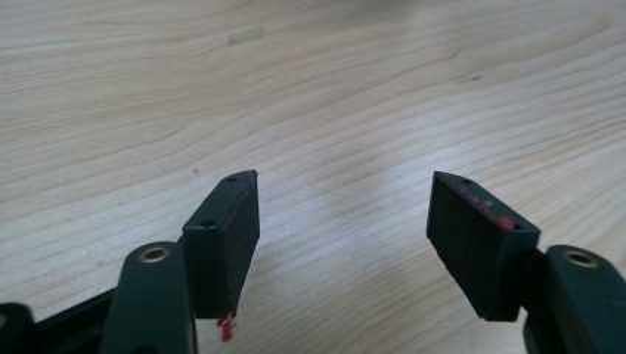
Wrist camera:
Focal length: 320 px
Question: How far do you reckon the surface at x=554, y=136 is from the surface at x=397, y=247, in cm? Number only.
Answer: 10.6

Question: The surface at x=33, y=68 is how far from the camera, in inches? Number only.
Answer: 6.2

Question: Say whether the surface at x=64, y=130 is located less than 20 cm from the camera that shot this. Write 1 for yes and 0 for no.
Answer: 1

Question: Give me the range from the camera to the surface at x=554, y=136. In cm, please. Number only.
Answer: 15.9

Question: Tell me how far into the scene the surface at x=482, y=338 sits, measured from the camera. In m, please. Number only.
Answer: 0.109

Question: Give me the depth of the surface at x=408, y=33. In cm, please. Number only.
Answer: 19.6

